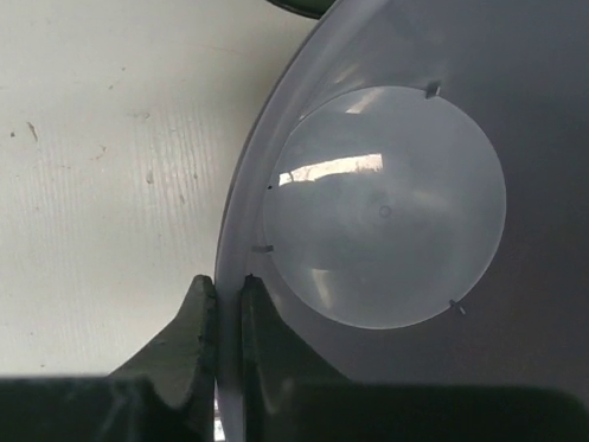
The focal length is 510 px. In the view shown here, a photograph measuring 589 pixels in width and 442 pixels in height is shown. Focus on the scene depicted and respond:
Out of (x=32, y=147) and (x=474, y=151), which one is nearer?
(x=474, y=151)

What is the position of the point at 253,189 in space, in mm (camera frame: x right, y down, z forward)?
(-10, -8, 122)

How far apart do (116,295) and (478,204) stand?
0.968 ft

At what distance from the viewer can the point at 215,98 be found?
1.300 ft

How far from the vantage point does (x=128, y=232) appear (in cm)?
40.2

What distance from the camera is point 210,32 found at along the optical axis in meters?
0.389

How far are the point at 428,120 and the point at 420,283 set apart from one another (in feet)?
0.236

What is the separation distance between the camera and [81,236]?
39.7 cm

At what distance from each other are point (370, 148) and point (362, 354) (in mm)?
88

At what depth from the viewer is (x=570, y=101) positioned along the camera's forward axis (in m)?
0.198

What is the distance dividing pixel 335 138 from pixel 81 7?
0.274 metres

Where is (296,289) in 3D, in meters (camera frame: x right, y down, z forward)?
(0.000, 0.030, 0.224)

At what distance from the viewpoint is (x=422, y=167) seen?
0.223 metres

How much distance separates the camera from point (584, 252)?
21.8 centimetres

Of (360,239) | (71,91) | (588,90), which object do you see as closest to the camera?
(588,90)

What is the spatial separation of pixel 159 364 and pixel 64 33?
0.371 metres

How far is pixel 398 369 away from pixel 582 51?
0.138m

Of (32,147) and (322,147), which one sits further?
(32,147)

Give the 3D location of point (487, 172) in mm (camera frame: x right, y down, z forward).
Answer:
(81, -20, 227)

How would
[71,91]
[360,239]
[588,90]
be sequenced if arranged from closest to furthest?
[588,90] < [360,239] < [71,91]

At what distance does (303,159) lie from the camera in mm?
211

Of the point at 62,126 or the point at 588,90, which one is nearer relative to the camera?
the point at 588,90

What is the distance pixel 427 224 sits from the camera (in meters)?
0.230
